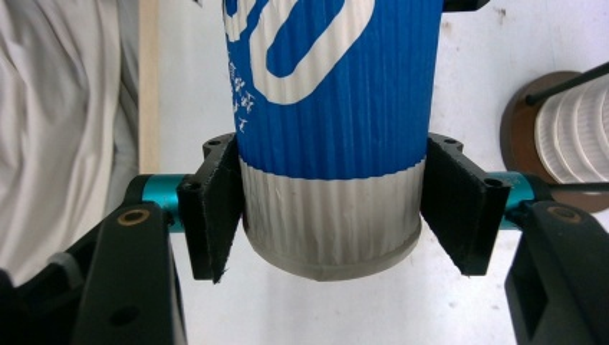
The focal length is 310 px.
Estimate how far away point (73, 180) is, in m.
0.237
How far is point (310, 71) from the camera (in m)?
0.065
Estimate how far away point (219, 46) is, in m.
0.214
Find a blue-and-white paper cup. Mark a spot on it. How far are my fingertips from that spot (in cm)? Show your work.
Where the fingertips would meet: pixel (329, 190), depth ≈ 11.2 cm
Blue-and-white paper cup: pixel (332, 58), depth ≈ 6.3 cm
Ahead = object depth - fingertip depth = 6.3 - 11.2 = -4.9 cm
Right of the fingertips ≈ -0.3 cm
Down from the fingertips ≈ -3.0 cm
Total distance = sqrt(ahead^2 + right^2 + down^2) = sqrt((-4.9)^2 + (-0.3)^2 + (-3.0)^2) = 5.8 cm
